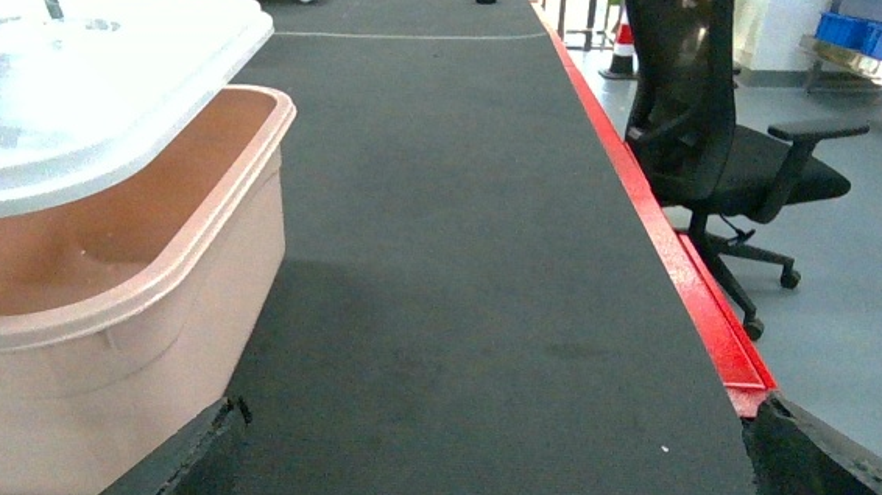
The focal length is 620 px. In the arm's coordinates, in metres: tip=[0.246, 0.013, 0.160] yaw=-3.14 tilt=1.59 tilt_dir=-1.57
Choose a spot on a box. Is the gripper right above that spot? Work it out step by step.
Box: pixel (102, 310)
Going straight down, the gripper lands: below the picture
Error right in the picture: about -0.142 m
Error up in the picture: about 0.127 m
Picture right, in the arm's axes = (cos(yaw), sin(yaw)) = (cos(-3.14), sin(-3.14)) = (-1.000, -0.002)
Picture up, in the arm's axes = (-sin(yaw), cos(yaw)) = (0.002, -1.000)
Move = error right * picture right + error up * picture up = -0.142 * (-1.000, -0.002) + 0.127 * (0.002, -1.000) = (0.142, -0.127) m
New position = tip + move = (0.246, 0.013) + (0.142, -0.127) = (0.388, -0.114) m
Distance to move = sqrt(0.142^2 + (-0.127)^2) = 0.191 m
Lined up (within 0.02 m)? 0.191 >= 0.02, so no
